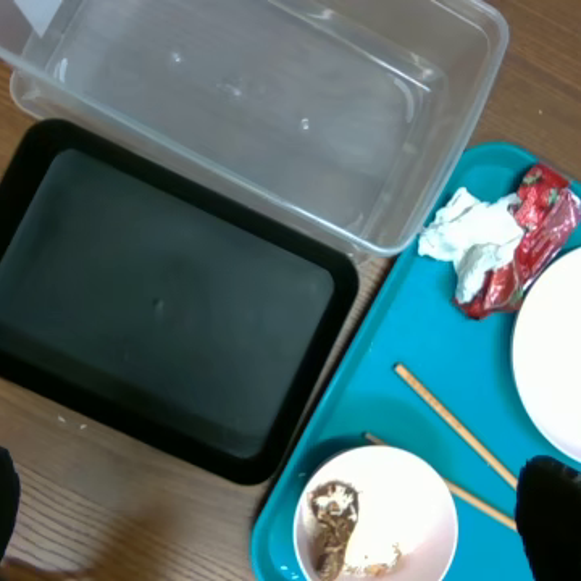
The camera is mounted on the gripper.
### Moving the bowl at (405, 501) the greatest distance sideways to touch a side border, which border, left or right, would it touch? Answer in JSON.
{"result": "left"}

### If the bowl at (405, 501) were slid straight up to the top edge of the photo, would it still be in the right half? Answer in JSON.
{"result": "yes"}

